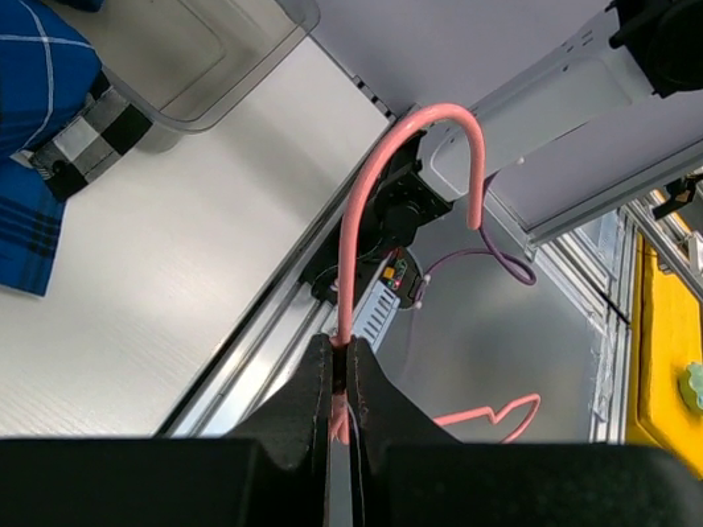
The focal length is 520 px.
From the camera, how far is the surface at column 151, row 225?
47 centimetres
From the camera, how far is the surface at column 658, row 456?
3 centimetres
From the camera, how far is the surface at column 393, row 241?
55 centimetres
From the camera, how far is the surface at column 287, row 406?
9 centimetres
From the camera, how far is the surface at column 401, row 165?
51 centimetres
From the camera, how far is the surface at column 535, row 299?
81 centimetres
